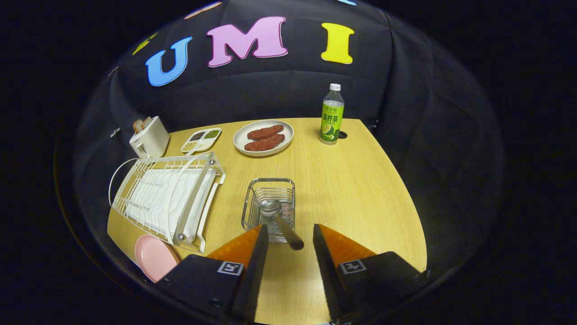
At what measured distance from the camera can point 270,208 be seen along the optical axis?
0.26 m

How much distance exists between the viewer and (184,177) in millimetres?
352

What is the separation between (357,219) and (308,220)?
10.2 cm

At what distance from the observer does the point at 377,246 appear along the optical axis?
0.21 m

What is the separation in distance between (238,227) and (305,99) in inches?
25.62

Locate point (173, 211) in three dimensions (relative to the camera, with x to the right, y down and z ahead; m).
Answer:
(-0.299, 0.125, 0.266)

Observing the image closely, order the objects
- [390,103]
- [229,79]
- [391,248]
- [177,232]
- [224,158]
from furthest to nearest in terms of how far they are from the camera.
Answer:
[390,103]
[229,79]
[224,158]
[391,248]
[177,232]

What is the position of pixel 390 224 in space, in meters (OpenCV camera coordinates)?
(0.209, 0.136, 0.241)

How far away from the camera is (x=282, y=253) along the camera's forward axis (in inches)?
8.82

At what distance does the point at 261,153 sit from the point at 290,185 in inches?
5.34

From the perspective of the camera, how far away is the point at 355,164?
1.241 feet

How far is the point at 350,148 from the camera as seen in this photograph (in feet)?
1.41

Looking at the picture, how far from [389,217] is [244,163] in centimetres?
40.1

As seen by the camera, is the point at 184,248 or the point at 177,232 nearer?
the point at 177,232

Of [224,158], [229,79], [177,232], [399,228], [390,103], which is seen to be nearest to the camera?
[177,232]

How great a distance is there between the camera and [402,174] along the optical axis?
2.158 ft

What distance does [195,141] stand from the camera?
49.0 centimetres

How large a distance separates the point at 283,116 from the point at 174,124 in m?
0.64

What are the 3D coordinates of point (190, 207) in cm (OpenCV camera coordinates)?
(-19.7, 8.8, 22.8)

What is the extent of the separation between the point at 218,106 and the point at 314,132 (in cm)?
49.4

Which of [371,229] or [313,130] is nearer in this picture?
[371,229]

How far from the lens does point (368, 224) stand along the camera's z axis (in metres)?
0.25

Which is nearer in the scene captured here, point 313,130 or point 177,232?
point 177,232
